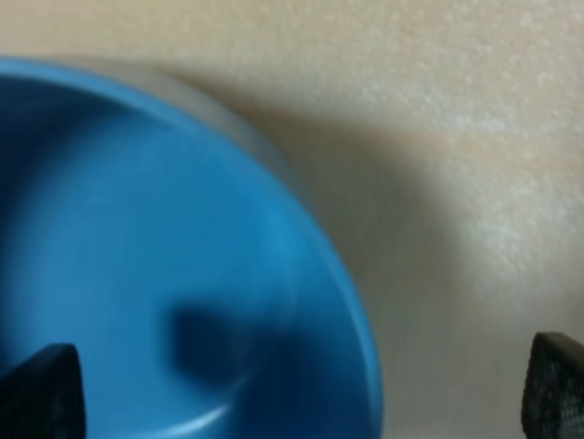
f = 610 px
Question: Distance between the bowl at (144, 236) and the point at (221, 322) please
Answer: 2.9 cm

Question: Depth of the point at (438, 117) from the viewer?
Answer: 13.9 cm

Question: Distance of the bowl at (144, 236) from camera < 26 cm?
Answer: yes

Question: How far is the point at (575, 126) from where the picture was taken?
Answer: 14.1 cm

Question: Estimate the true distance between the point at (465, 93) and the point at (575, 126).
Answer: 2.7 cm

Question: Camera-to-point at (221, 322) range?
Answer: 15.2 cm

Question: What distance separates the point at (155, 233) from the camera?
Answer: 14.5 cm

